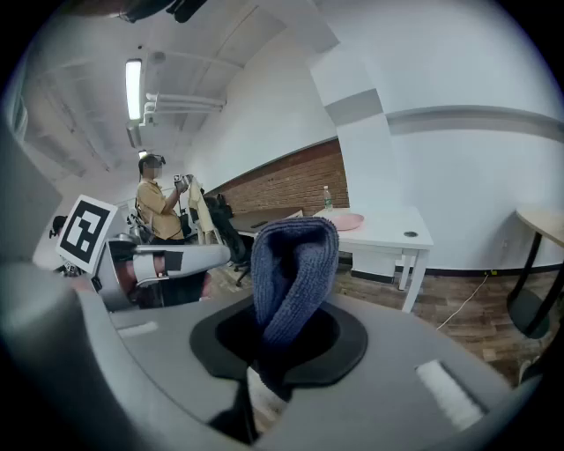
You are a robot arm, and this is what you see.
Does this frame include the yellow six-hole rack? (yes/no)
no
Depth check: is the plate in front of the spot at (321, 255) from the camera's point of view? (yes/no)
no
